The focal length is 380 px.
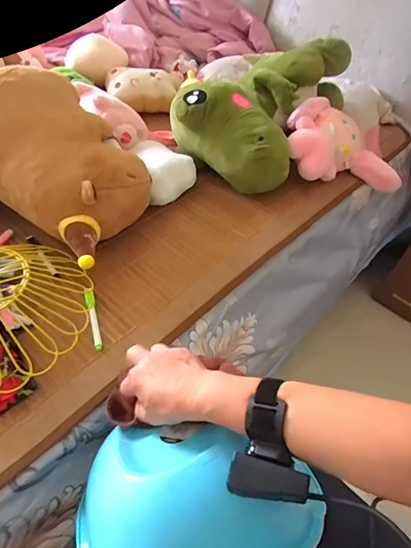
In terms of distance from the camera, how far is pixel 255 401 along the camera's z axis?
35.3 cm

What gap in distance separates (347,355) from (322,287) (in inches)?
25.88

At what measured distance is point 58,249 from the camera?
0.661 metres

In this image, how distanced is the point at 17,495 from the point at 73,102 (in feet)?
1.979

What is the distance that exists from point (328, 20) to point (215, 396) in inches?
45.19

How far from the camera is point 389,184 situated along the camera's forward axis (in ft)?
2.949

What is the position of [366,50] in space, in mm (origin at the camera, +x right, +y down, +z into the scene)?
(443, -613, 1042)

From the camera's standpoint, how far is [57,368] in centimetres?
52.3

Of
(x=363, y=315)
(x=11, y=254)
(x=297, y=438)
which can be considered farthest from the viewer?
(x=363, y=315)

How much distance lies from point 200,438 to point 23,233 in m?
0.493

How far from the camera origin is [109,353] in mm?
540

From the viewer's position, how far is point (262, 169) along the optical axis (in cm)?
69.7

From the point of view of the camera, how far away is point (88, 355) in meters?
0.538

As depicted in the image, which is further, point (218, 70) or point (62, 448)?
point (218, 70)

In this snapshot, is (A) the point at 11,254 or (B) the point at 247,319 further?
(B) the point at 247,319

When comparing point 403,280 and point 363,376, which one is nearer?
point 403,280

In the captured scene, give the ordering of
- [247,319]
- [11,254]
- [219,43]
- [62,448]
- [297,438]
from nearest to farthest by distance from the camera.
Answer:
[297,438] → [62,448] → [11,254] → [247,319] → [219,43]

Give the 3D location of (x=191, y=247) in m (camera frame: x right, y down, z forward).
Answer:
(-0.026, -0.048, 0.697)

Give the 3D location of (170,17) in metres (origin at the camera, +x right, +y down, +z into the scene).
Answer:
(-0.112, -0.823, 1.217)

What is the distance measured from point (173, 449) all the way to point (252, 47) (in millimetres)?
1223

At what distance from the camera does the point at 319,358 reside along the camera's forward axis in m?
1.412

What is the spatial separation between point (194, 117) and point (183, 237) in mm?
244

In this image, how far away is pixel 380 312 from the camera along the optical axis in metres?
1.288
